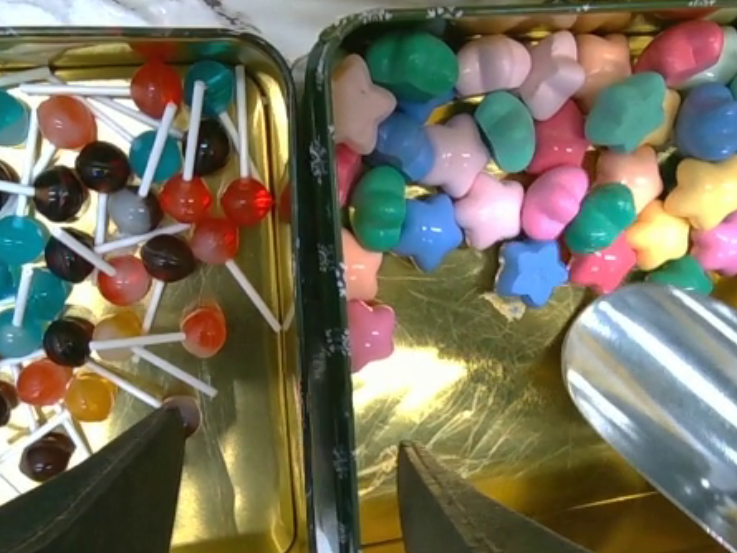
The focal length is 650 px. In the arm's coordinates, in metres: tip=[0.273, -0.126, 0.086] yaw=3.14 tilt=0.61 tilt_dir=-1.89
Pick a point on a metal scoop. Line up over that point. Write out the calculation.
Metal scoop: at (709, 403)
Spot straight below the gripper: (246, 369)
Error right in the image ≈ 0.142 m
Error up in the image ≈ -0.008 m
Image right, in the arm's axes = (cos(yaw), sin(yaw)) = (cos(3.14), sin(3.14)) = (-1.000, 0.002)
Image up, in the arm's axes = (-sin(yaw), cos(yaw)) = (-0.002, -1.000)
Move = error right × image right + error up × image up = 0.142 × (-1.000, 0.002) + (-0.008) × (-0.002, -1.000) = (-0.142, 0.008) m
New position = tip + move = (0.273, -0.126) + (-0.142, 0.008) = (0.131, -0.118) m
Distance to move = √((-0.142)² + 0.008²) = 0.142 m
Lined up before moving (within 0.02 m)? 0.142 ≥ 0.02, so no
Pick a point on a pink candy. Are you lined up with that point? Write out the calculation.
Pink candy: at (555, 196)
Spot straight below the gripper: (246, 369)
Error right in the image ≈ 0.094 m
Error up in the image ≈ 0.055 m
Image right, in the arm's axes = (cos(yaw), sin(yaw)) = (cos(3.14), sin(3.14)) = (-1.000, 0.002)
Image up, in the arm's axes = (-sin(yaw), cos(yaw)) = (-0.002, -1.000)
Move = error right × image right + error up × image up = 0.094 × (-1.000, 0.002) + 0.055 × (-0.002, -1.000) = (-0.094, -0.055) m
New position = tip + move = (0.273, -0.126) + (-0.094, -0.055) = (0.179, -0.181) m
Distance to move = √((-0.094)² + (-0.055)²) = 0.109 m
Lined up (within 0.02 m)? 0.109 ≥ 0.02, so no
